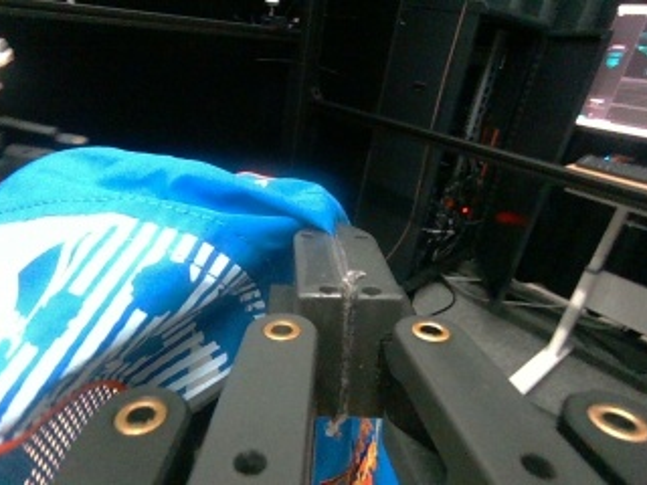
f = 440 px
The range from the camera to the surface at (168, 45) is 4.0 feet.
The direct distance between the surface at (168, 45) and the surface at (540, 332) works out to 5.8 feet.
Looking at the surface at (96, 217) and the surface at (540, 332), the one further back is the surface at (540, 332).
